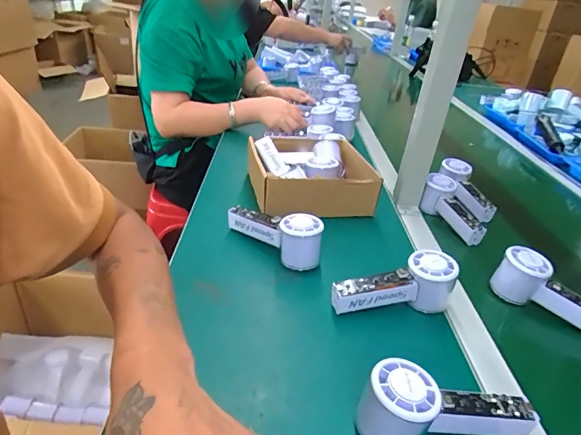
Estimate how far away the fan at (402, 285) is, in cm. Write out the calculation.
Opposite edges: (332, 284), (455, 282)
Real span ≈ 14.9 cm
Span in pixels = √((455 - 332)² + (284 - 282)²) = 123 px
Focal length ≈ 410 px
Distance from the camera = focal length × real span / span in pixels = 410 × 14.9 / 123 = 49.7 cm
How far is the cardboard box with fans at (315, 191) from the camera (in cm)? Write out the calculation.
Opposite edges: (248, 177), (382, 179)
Real span ≈ 23.5 cm
Span in pixels = √((382 - 248)² + (179 - 177)²) = 134 px
Distance from the camera = focal length × real span / span in pixels = 410 × 23.5 / 134 = 71.9 cm
